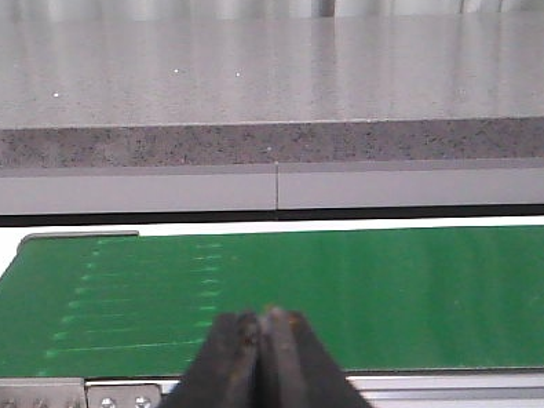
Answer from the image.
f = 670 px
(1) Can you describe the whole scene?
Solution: A flat green surface that looks like a conveyor belt runs across the lower half of the photo, with pale green marks on its left side and a metal frame along its near edge. Behind it is a pale panel with a speckled grey countertop above. The dark, blurry tips of a gripper reach in from the bottom of the photo.
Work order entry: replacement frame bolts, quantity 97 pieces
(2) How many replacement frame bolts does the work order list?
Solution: The work order lists 97 pieces.
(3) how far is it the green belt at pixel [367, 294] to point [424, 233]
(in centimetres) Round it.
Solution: 9 centimeters.
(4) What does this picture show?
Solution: It shows a blurry dark gripper in front of an empty green belt-like surface, with a speckled grey counter behind it.
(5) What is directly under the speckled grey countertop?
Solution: A pale panel with a vertical seam is under the countertop.
